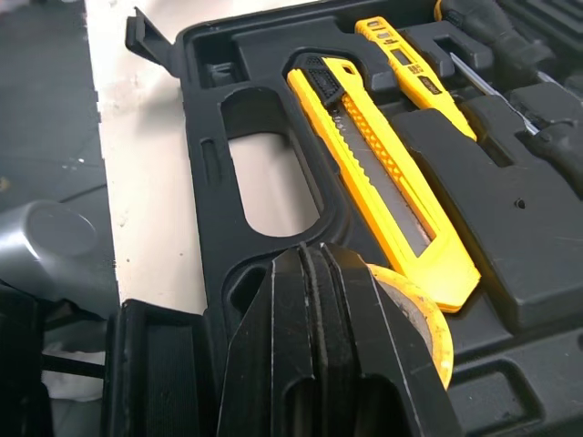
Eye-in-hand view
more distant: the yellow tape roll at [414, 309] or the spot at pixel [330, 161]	the spot at pixel [330, 161]
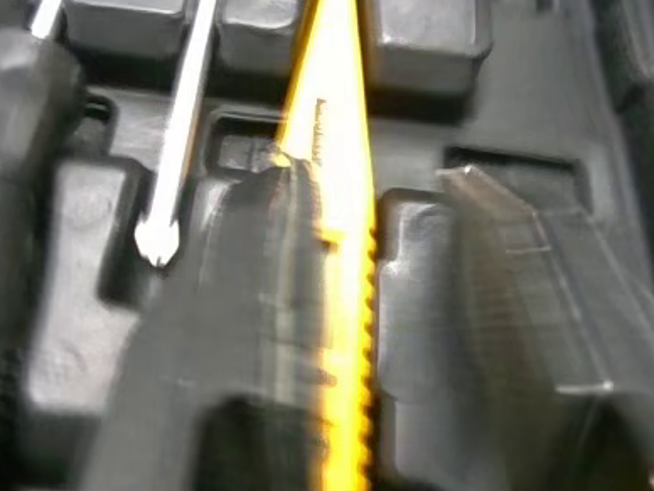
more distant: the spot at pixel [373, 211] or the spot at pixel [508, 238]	the spot at pixel [373, 211]
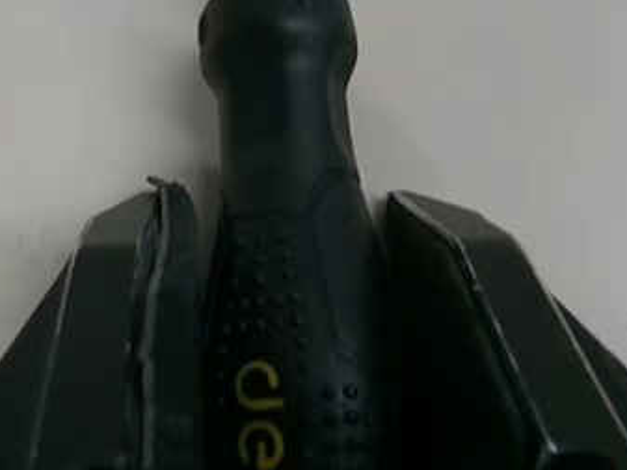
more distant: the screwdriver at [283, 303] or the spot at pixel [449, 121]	the spot at pixel [449, 121]
